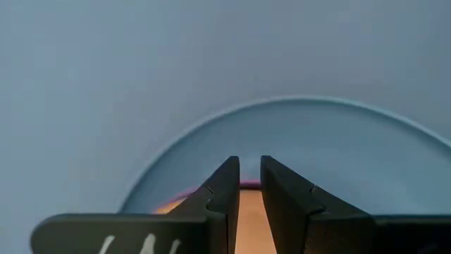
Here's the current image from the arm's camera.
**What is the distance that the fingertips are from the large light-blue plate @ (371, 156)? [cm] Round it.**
Roughly 9 centimetres.

